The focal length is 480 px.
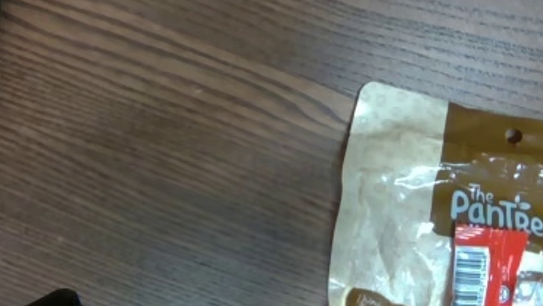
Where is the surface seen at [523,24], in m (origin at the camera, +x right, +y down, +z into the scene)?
(0.122, -0.063, 0.217)

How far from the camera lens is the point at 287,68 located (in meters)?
0.231

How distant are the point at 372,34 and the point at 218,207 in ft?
0.374

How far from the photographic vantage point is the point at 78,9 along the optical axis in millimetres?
237

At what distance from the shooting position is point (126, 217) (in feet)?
0.819

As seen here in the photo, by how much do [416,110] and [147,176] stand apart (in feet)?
0.449

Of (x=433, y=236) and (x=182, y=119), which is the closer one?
(x=433, y=236)

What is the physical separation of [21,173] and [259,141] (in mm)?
120

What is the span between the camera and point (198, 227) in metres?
0.247

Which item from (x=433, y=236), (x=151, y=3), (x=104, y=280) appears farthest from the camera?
(x=104, y=280)

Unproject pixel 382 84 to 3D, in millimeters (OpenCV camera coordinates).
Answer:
(54, -34, 227)

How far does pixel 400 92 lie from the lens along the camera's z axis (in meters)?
0.226

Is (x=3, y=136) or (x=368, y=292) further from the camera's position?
(x=3, y=136)

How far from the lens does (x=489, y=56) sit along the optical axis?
22.0 cm

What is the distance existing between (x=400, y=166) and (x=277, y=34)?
0.282ft

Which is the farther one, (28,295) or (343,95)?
(28,295)

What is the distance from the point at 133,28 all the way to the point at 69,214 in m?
0.098

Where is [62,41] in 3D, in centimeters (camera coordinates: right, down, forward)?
(-9.9, -5.3, 24.0)

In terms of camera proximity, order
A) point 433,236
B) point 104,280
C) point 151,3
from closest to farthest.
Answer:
point 433,236 → point 151,3 → point 104,280

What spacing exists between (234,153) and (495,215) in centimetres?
12.7

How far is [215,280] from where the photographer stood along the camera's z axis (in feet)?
0.819

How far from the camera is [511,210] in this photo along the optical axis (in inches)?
8.17

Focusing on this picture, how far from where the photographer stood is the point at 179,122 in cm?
24.0
